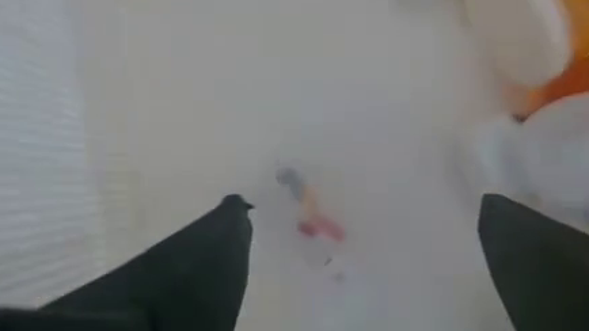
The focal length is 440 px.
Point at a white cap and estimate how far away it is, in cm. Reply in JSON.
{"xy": [515, 7], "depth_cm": 15.4}
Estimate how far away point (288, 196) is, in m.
0.178
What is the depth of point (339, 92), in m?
0.180
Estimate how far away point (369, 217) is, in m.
0.175
